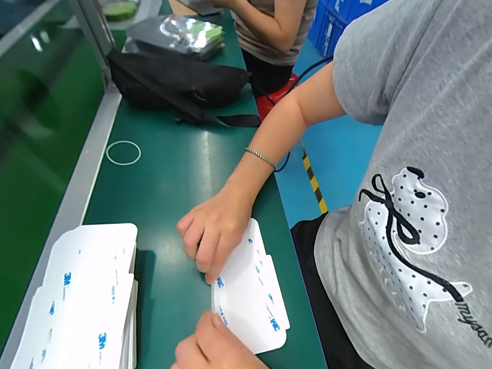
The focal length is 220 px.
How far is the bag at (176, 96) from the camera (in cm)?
47.1
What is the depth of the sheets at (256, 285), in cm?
28.8
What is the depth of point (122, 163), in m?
0.397
